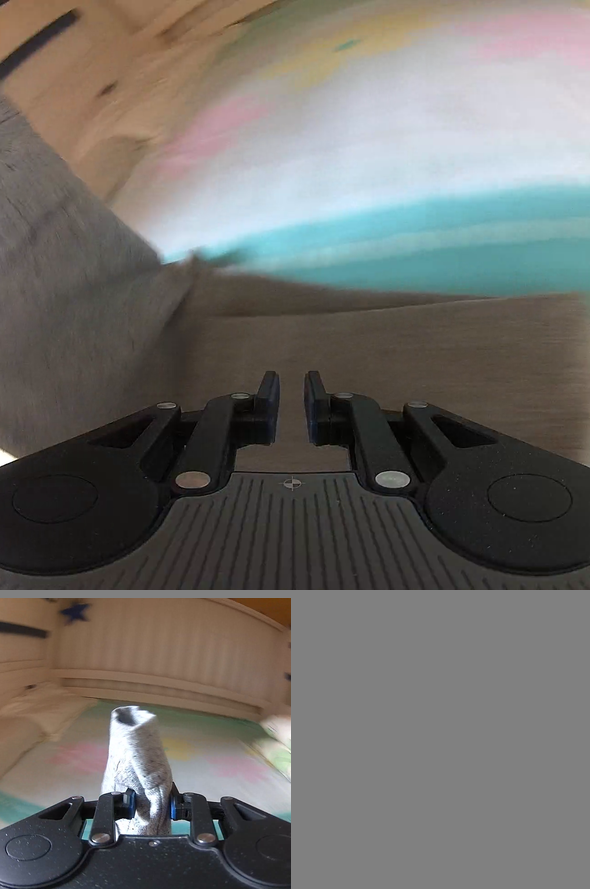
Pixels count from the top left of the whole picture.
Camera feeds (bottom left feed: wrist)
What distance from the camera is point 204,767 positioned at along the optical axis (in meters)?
0.650

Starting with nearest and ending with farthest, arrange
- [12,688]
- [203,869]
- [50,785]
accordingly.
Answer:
[203,869] → [50,785] → [12,688]

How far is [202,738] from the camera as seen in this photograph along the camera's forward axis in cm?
92.1

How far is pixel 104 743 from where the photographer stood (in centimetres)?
74.9

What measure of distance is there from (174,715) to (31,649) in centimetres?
109.1

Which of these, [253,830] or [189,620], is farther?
[189,620]

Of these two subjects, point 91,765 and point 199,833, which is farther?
point 91,765

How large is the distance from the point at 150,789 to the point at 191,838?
6.3 cm

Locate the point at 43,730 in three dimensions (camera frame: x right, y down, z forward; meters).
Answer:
(-0.442, -0.056, 0.695)

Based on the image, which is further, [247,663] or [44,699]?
[247,663]

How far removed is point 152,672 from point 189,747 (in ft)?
2.284

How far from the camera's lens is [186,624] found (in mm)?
1092

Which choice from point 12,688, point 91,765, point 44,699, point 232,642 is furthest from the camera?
point 232,642

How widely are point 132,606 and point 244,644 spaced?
911 mm

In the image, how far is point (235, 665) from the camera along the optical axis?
1197 mm

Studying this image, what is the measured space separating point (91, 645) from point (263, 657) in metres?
1.385

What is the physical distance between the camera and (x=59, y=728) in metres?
0.775

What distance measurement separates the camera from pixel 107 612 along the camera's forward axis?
41.64 inches

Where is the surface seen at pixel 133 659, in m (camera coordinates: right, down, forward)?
(-0.091, -0.601, 1.200)

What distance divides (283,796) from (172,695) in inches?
39.21

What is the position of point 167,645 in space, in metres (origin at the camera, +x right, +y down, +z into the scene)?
(0.148, -0.704, 1.159)

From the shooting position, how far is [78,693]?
1231 mm

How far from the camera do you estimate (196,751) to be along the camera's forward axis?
0.779m
